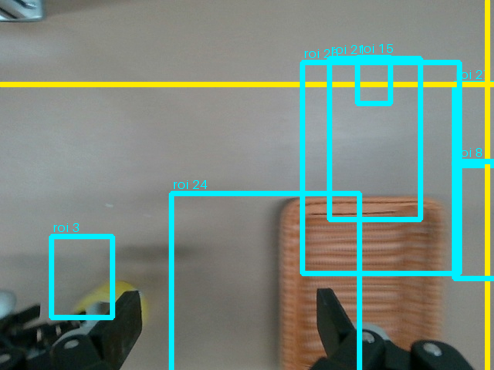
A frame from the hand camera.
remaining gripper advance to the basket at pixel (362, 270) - 33.1 centimeters
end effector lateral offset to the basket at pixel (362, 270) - 20.8 centimeters right
